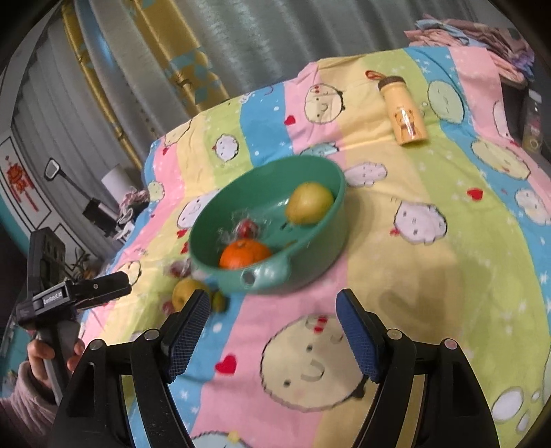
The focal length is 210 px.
Could you check if the point at (233, 326) is closer to the camera than 0.3m? Return JSON.
=> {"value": true}
Depth check: is the point at (388, 130) in front of the point at (179, 206) from the camera's point of view? Return JSON.
=> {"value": true}
Distance of the point at (143, 227) from the lens? Answer in m. Return JSON.
=> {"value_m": 0.602}
Would you say the point at (401, 354) sits under 0.03m away from the camera? Return JSON.
=> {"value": false}
